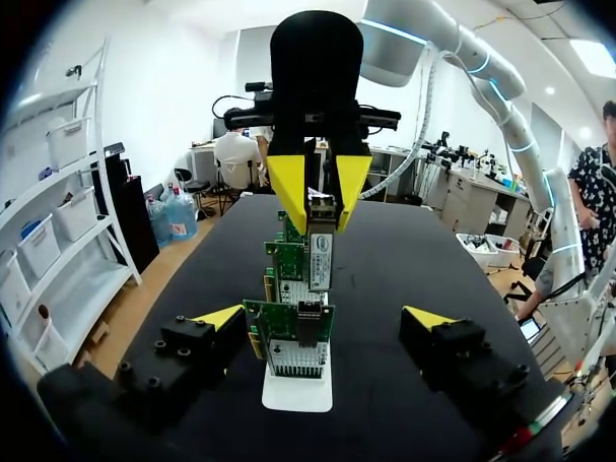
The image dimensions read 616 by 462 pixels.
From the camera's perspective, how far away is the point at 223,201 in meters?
2.575

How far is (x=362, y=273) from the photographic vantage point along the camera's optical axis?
1.308 ft

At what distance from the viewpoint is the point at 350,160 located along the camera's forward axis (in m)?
0.149

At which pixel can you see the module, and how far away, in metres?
(321, 256), 0.128 metres

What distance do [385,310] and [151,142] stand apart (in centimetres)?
252.4

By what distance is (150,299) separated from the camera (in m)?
1.137

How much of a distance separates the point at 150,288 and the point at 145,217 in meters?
0.576

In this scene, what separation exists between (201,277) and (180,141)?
2599 mm

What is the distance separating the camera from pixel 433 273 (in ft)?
1.286

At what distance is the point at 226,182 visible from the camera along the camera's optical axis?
209.5cm

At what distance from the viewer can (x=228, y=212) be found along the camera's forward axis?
2.006 ft

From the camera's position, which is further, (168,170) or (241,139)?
(168,170)

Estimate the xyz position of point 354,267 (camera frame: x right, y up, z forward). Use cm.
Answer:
(9.2, -7.3, 41.4)

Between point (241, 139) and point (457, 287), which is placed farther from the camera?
point (241, 139)

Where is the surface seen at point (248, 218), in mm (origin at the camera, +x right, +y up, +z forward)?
(-168, 34, 584)

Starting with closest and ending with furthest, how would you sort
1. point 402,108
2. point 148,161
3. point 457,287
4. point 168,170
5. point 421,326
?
point 421,326, point 457,287, point 148,161, point 168,170, point 402,108

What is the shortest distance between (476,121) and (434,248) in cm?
320.7

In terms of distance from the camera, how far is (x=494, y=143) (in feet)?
6.982
